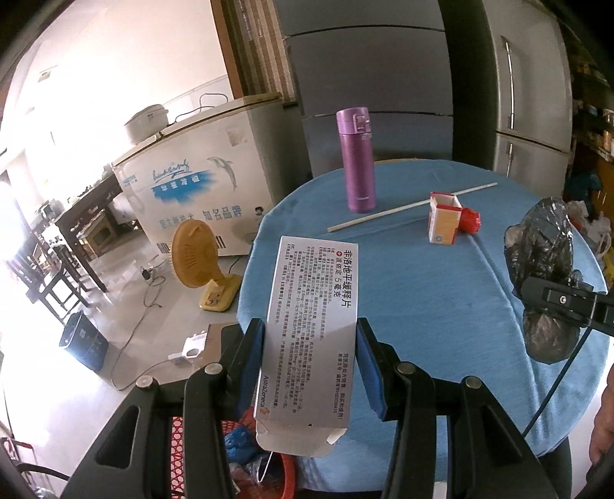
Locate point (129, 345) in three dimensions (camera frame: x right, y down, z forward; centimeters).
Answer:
(-108.0, 50.3, 107.0)

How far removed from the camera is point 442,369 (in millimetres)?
222

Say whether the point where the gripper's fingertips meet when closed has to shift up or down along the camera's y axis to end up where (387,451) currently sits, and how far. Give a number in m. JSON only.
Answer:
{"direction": "down", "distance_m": 0.157}

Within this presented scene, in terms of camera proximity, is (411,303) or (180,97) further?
(180,97)

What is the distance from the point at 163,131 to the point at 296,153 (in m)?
0.841

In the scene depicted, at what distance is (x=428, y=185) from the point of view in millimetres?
547

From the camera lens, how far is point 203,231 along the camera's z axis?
1.070 metres

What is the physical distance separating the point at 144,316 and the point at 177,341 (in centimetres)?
41.1

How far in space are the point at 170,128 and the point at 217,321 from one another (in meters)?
1.007

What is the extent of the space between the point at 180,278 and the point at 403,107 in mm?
1167

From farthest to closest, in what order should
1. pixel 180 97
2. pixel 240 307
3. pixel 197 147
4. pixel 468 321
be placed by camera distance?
1. pixel 180 97
2. pixel 197 147
3. pixel 240 307
4. pixel 468 321

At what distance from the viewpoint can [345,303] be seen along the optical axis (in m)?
0.114

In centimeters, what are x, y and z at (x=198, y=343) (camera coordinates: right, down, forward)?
(-39.8, 29.8, 77.5)

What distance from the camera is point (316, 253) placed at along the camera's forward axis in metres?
0.125

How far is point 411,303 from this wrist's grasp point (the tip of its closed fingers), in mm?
227

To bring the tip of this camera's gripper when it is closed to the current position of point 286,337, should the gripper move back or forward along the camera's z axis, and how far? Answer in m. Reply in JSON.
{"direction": "back", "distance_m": 0.025}

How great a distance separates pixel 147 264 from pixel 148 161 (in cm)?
99.6

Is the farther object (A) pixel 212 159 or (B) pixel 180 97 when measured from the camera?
(B) pixel 180 97

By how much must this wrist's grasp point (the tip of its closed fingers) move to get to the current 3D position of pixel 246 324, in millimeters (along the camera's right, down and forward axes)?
(-86, 55, 196)

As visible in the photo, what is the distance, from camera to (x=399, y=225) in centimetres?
43.7

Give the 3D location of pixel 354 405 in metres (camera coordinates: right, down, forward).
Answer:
(0.052, 0.155, 0.218)

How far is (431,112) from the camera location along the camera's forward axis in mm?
623

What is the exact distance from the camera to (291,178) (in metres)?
1.308

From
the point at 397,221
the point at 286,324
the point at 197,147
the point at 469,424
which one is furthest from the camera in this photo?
the point at 197,147

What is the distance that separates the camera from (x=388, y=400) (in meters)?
0.065

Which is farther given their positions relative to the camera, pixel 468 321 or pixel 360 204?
pixel 360 204

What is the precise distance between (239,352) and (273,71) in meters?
1.698
